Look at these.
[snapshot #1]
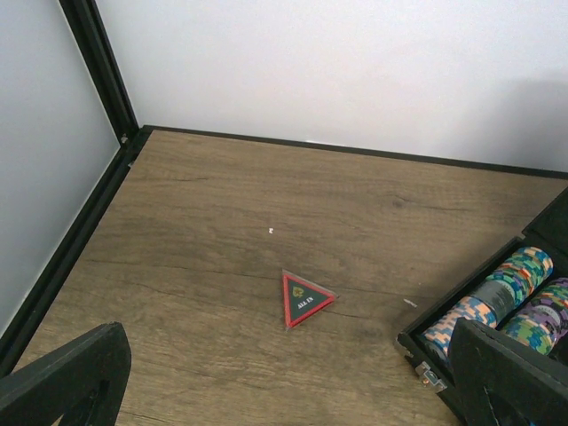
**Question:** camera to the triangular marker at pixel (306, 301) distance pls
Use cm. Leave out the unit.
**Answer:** 37.5

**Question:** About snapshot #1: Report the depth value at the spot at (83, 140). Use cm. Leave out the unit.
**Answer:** 49.5

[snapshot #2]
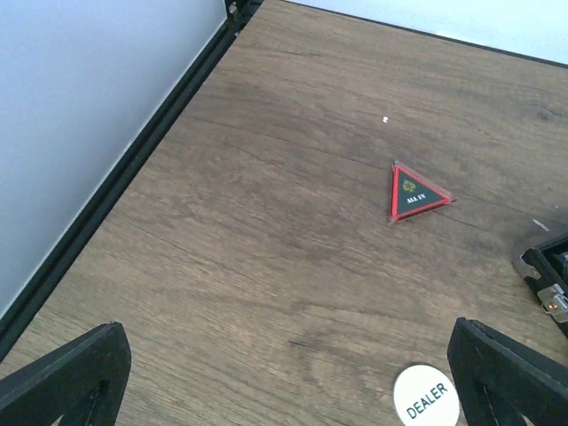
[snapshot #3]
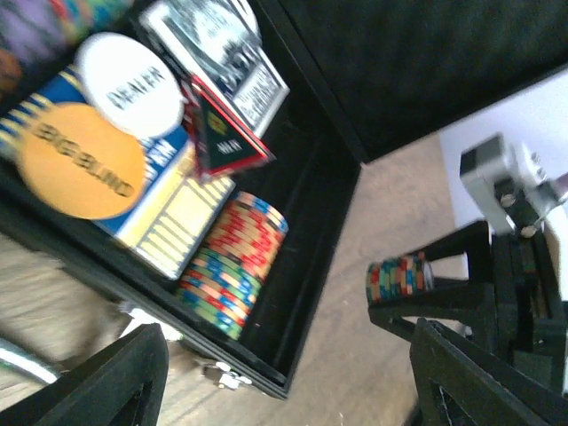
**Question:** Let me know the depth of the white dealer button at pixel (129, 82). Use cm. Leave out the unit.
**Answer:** 15.5

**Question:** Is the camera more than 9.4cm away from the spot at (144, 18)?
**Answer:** Yes

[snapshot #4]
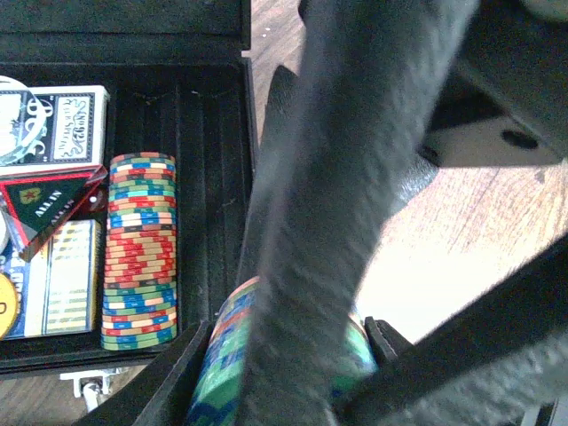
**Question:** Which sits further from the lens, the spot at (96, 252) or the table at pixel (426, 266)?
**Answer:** table at pixel (426, 266)

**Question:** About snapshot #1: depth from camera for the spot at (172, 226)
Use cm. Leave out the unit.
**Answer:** 43.4

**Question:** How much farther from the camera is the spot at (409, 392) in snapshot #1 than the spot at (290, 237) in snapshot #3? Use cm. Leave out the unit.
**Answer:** 5.7

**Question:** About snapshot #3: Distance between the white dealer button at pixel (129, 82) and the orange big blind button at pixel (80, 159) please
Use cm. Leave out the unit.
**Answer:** 4.3

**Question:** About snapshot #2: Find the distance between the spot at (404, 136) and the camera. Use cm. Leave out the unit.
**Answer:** 37.1

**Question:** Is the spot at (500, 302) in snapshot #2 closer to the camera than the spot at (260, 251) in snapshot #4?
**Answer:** No

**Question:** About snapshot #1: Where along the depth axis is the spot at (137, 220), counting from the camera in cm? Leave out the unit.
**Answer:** 43.8

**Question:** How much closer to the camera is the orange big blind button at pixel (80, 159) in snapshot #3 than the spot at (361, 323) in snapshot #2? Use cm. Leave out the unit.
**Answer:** 14.3

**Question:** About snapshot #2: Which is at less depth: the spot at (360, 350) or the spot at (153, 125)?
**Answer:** spot at (360, 350)

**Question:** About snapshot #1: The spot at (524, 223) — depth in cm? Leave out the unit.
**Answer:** 46.3

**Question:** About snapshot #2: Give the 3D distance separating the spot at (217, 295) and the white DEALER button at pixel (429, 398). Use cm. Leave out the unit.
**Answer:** 18.0

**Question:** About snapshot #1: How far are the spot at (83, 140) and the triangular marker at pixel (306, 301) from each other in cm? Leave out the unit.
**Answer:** 39.1

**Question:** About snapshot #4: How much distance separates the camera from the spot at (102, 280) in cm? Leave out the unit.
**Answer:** 20.5

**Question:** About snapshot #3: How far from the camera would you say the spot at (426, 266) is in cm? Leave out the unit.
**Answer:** 22.3

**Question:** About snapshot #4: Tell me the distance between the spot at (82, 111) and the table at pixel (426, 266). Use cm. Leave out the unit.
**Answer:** 26.6

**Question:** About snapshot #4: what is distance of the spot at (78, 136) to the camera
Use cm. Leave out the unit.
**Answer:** 22.7

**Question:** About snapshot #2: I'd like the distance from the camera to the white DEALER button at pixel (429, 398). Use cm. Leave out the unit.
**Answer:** 25.3

